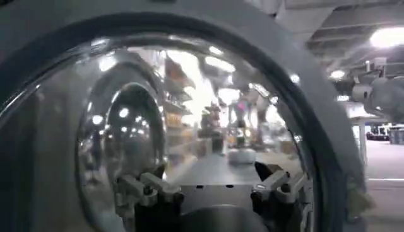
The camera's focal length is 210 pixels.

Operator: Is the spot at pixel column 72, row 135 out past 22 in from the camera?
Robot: no
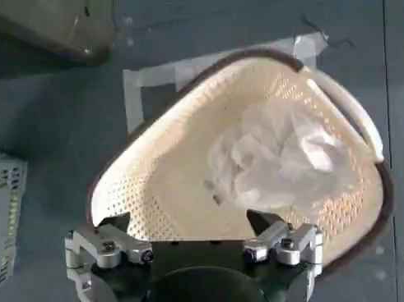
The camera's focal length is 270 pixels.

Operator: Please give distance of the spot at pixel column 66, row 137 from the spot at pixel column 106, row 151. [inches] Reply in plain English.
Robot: Around 4.3 in, point to point.
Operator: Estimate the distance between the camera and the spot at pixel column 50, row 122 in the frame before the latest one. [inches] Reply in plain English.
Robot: Estimated at 15.3 in.
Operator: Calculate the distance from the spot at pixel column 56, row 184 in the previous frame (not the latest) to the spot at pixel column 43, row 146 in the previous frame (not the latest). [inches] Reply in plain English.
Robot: That's roughly 3.1 in.
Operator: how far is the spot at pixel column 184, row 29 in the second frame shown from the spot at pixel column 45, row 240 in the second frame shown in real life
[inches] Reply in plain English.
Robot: 24.2 in or so.
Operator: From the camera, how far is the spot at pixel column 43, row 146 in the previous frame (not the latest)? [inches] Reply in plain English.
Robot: 14.8 in or so.
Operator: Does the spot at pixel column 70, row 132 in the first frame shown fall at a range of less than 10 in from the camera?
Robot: no
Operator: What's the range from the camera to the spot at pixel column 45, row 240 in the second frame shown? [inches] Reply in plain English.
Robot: 25.8 in or so.
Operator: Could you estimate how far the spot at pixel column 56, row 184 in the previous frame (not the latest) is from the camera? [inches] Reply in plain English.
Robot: I'd say 15.6 in.
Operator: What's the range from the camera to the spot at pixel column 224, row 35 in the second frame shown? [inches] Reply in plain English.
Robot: 22.5 in.
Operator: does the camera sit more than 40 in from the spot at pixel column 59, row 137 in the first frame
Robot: no
